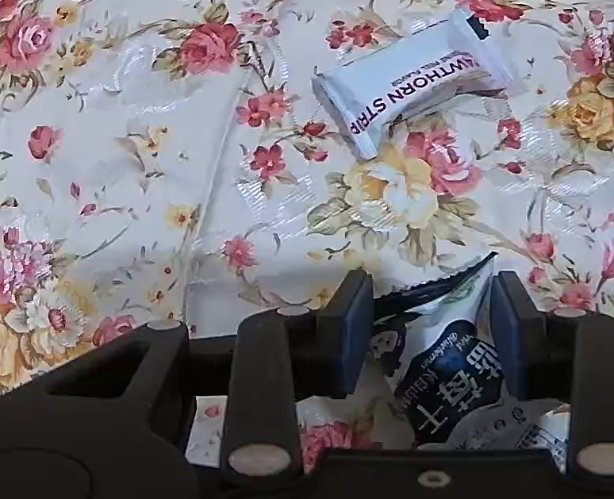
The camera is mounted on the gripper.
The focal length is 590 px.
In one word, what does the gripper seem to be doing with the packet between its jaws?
Grasping

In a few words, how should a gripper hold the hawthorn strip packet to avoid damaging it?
Gently, without crushing it

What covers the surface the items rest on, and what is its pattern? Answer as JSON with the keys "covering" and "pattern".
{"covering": "tablecloth", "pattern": "floral"}

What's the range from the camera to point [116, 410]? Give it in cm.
That's 7.6 cm.

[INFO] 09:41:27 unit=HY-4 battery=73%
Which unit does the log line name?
The log line names unit HY-4.

